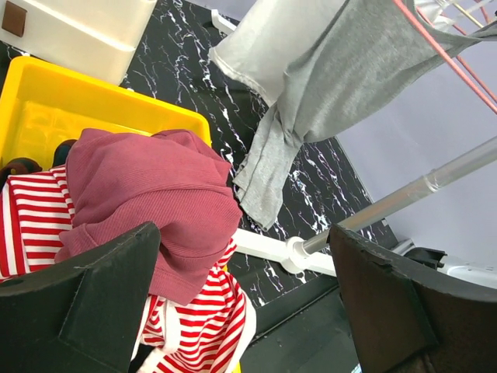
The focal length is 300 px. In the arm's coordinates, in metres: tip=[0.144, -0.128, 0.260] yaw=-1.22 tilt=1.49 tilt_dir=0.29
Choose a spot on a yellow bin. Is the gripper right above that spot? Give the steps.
Yellow bin: pixel (50, 101)
Going straight down, the gripper lands at: (109, 317)
Offset right in the picture ~ -0.139 m
Offset up in the picture ~ 0.241 m
Picture right, in the arm's axes = (cos(yaw), sin(yaw)) = (cos(-1.22), sin(-1.22)) = (0.344, -0.939)
Picture up, in the arm's axes = (-sin(yaw), cos(yaw)) = (0.939, 0.344)
Move = offset right * picture right + offset up * picture up = -0.139 * (0.344, -0.939) + 0.241 * (0.939, 0.344) = (0.178, 0.213) m
Target = tip + move = (0.144, -0.128) + (0.178, 0.213) = (0.322, 0.085) m
Distance to move = sqrt(0.178**2 + 0.213**2) = 0.278 m
Lined up (within 0.02 m)? 0.278 >= 0.02, so no
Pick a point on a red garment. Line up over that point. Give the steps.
Red garment: pixel (130, 179)
Going straight down, the gripper lands at: (109, 317)
Offset right in the picture ~ -0.046 m (measured parallel to the ground, though from here the point appears right of the landing spot)
Offset up in the picture ~ 0.057 m
Picture right, in the arm's axes = (cos(yaw), sin(yaw)) = (cos(-1.22), sin(-1.22)) = (0.344, -0.939)
Picture up, in the arm's axes = (-sin(yaw), cos(yaw)) = (0.939, 0.344)
Move = offset right * picture right + offset up * picture up = -0.046 * (0.344, -0.939) + 0.057 * (0.939, 0.344) = (0.038, 0.063) m
Target = tip + move = (0.144, -0.128) + (0.038, 0.063) = (0.182, -0.065) m
Distance to move = sqrt(0.038**2 + 0.063**2) = 0.074 m
Already lined up (within 0.02 m)? 0.074 >= 0.02, so no
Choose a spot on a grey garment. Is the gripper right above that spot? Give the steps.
Grey garment: pixel (370, 54)
Going straight down, the gripper lands at: (109, 317)
Offset right in the picture ~ 0.214 m
Offset up in the picture ~ 0.348 m
Picture right, in the arm's axes = (cos(yaw), sin(yaw)) = (cos(-1.22), sin(-1.22)) = (0.344, -0.939)
Picture up, in the arm's axes = (-sin(yaw), cos(yaw)) = (0.939, 0.344)
Move = offset right * picture right + offset up * picture up = 0.214 * (0.344, -0.939) + 0.348 * (0.939, 0.344) = (0.400, -0.081) m
Target = tip + move = (0.144, -0.128) + (0.400, -0.081) = (0.544, -0.209) m
Distance to move = sqrt(0.400**2 + (-0.081)**2) = 0.408 m
Lined up (within 0.02 m)? 0.408 >= 0.02, so no
